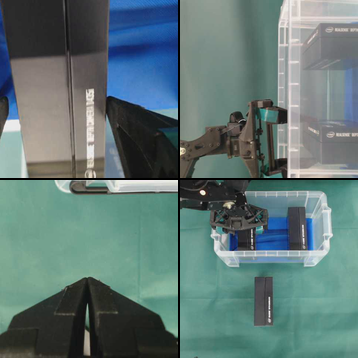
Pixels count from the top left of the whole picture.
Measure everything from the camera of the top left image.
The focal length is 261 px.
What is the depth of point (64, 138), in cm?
16.4
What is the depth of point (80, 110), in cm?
15.4
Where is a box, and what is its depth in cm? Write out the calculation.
Pixel: (57, 87)
Edge pixels: (15, 88), (106, 88)
Size in pixels = 106 - 15 = 91 px
Real size ~ 5.1 cm
Depth = focal length * real size / size in pixels = 261 * 5.1 / 91 = 14.6 cm
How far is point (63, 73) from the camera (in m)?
0.142
